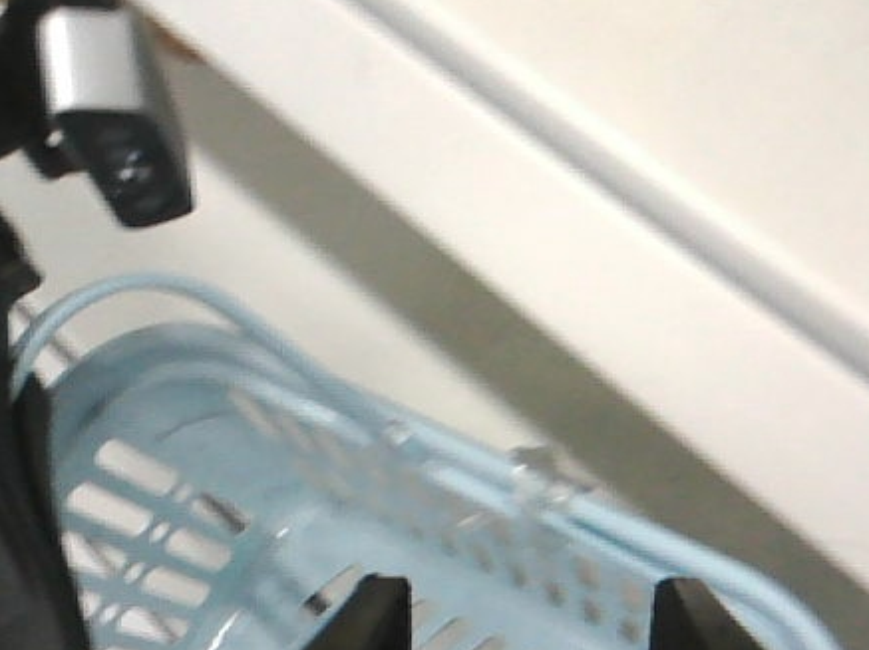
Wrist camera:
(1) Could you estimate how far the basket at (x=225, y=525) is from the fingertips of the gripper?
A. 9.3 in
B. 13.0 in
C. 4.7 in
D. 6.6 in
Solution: B
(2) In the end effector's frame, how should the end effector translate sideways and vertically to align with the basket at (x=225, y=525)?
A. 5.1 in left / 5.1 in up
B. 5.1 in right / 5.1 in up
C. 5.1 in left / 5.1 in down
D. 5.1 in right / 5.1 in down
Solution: C
